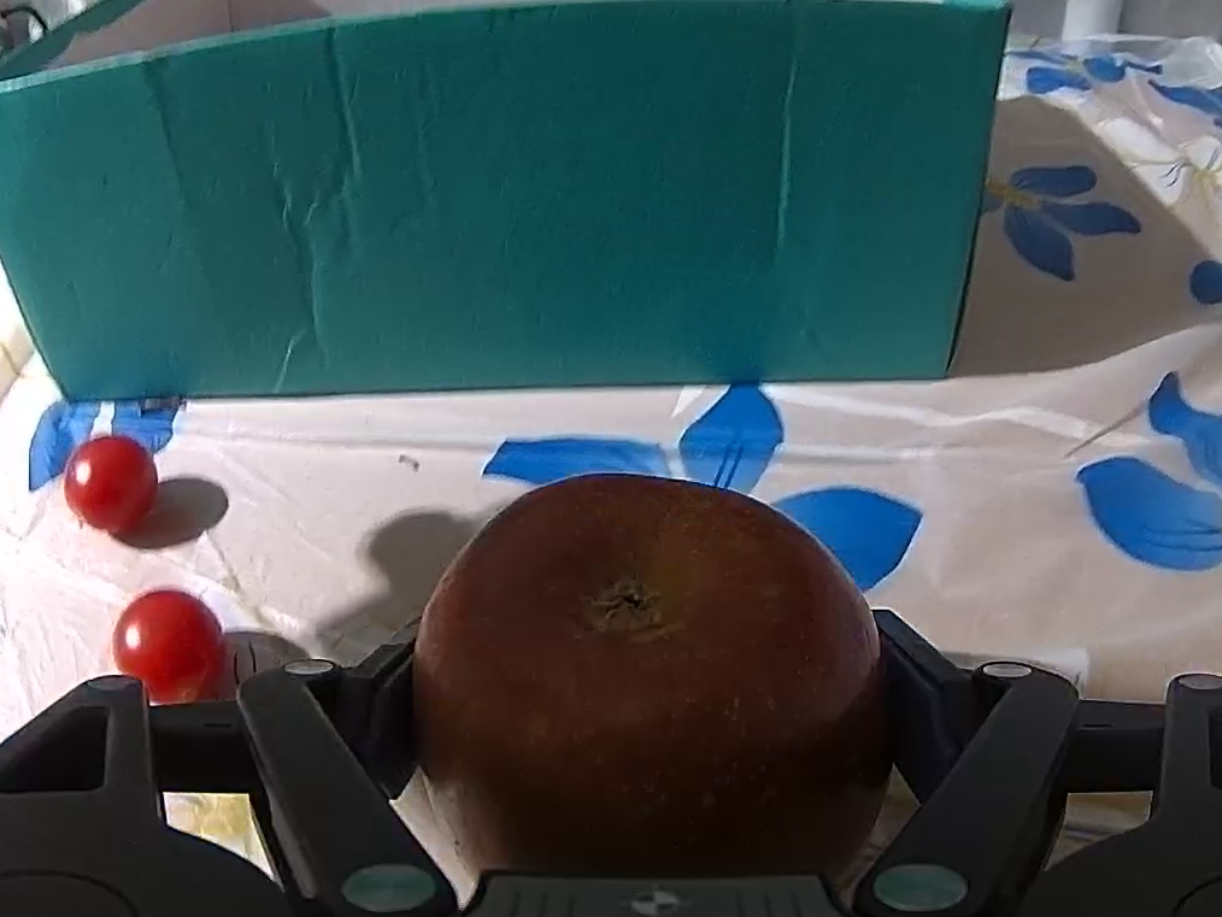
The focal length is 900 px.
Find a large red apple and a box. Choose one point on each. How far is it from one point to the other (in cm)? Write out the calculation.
Large red apple: at (652, 674), depth ≈ 9.1 cm
Box: at (585, 135), depth ≈ 20.0 cm
Offset across the image ≈ 9.2 cm
Depth offset = 20.0 − 9.1 = 10.9 cm
Distance = √(offset across the image² + depth offset²) = √(9.2² + 10.9²) = 14.3 cm
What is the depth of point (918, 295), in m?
0.23
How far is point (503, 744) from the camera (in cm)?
9.0
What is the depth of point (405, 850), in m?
0.06
